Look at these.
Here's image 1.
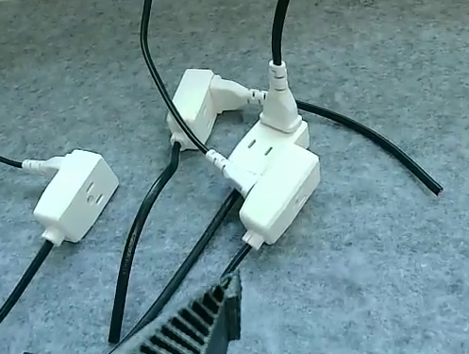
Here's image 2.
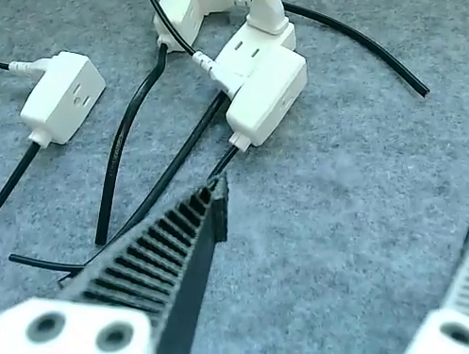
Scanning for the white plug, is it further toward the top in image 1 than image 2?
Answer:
no
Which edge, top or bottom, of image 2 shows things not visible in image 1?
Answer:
bottom
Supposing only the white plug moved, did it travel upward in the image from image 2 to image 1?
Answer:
no
